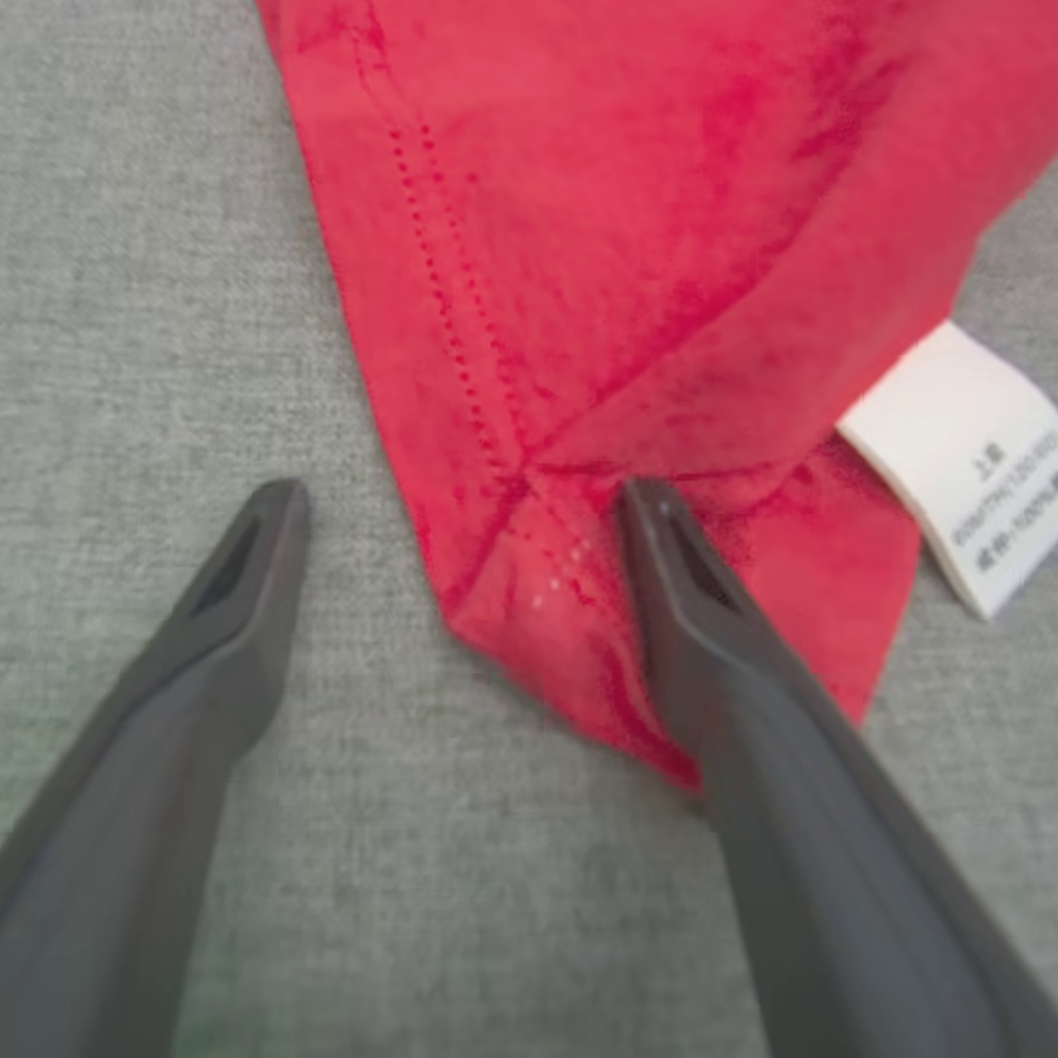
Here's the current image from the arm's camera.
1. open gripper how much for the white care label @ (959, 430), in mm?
approx. 32 mm
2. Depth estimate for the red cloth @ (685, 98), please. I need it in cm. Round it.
approx. 13 cm
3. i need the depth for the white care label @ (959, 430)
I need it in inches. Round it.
approx. 4 in
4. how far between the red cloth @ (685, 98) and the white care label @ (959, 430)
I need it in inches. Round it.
approx. 3 in
